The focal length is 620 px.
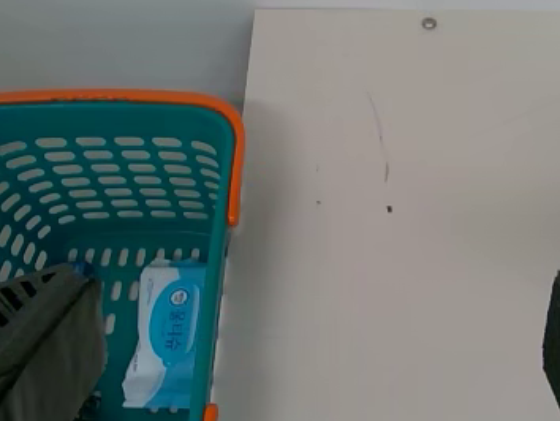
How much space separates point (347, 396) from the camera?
1.407 ft

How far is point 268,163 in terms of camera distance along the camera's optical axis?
532 mm

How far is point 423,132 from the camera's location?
528 mm

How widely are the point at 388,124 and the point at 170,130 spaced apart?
0.19m

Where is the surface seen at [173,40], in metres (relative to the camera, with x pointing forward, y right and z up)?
(0.661, -0.107, 0.175)

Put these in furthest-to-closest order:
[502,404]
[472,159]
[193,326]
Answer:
[193,326] → [472,159] → [502,404]

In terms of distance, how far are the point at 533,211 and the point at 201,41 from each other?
37.9 centimetres

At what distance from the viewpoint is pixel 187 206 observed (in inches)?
25.09

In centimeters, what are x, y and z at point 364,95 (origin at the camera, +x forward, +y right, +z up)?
(55.4, 7.7, 10.3)

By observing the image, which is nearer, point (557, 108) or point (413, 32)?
point (557, 108)

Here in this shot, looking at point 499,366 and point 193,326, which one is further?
point 193,326

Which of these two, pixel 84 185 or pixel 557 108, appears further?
pixel 84 185

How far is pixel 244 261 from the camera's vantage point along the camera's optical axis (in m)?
0.49

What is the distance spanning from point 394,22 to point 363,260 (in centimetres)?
25.2

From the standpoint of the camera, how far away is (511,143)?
0.51m

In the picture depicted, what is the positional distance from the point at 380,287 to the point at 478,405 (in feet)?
0.37

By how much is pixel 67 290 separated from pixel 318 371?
0.35 metres

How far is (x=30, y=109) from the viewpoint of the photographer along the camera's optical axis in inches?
21.29

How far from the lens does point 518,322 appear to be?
437 millimetres

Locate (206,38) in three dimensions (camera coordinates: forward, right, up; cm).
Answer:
(65.4, -7.3, 17.6)

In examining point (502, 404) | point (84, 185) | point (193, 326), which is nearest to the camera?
point (502, 404)

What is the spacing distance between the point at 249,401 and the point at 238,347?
41mm

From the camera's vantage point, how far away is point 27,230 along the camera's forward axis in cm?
63.6
